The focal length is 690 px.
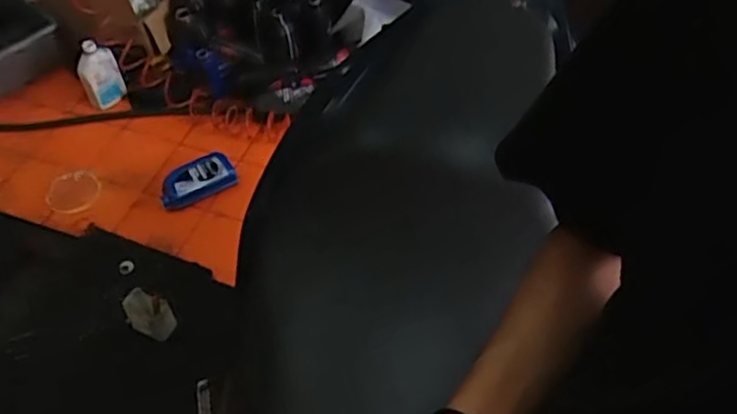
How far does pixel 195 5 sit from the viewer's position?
205.6cm

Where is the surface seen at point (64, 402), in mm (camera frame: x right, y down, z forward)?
(-685, 440, 1554)

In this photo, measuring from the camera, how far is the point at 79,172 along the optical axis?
1878 mm

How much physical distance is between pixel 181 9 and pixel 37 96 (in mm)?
508

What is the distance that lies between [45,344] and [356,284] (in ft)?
3.38

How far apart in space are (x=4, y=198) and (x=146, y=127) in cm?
42.1

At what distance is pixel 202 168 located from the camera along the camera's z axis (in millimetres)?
1831

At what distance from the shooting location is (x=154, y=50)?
2.12 metres

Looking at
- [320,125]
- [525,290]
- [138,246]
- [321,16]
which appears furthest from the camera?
[321,16]

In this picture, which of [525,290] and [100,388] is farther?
[100,388]

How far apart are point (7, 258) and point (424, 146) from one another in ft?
4.40

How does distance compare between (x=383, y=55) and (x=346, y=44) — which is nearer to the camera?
(x=383, y=55)

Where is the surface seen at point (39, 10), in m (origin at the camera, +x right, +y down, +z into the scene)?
(-1.041, -0.622, 2.185)

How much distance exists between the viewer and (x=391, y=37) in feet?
2.92

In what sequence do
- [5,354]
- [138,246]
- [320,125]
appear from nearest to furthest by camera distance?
[320,125], [5,354], [138,246]

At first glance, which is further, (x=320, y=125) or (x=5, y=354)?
(x=5, y=354)

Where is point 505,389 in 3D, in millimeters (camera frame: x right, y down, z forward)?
(85, 114, 430)

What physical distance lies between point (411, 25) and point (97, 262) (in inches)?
45.27

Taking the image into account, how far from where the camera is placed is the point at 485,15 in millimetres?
879

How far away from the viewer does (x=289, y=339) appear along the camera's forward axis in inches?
36.29

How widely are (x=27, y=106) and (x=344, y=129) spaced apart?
1.55 meters

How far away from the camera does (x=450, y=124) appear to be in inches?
35.45

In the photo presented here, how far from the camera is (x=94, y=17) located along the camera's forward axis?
6.357ft
